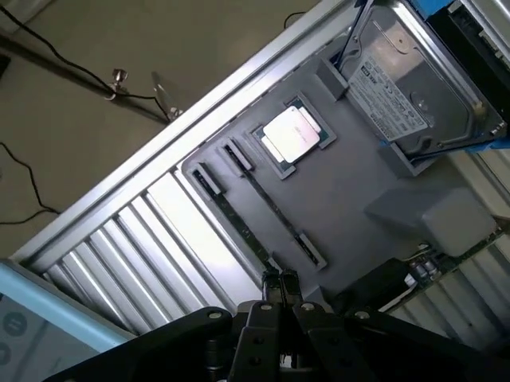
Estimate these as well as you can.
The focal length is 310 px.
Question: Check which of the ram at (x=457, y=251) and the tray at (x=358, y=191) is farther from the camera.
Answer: the tray

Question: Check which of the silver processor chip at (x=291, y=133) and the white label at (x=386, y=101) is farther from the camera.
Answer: the silver processor chip

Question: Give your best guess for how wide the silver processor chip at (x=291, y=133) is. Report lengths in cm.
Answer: 5 centimeters

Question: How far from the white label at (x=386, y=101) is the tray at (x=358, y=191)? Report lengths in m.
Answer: 0.10 meters

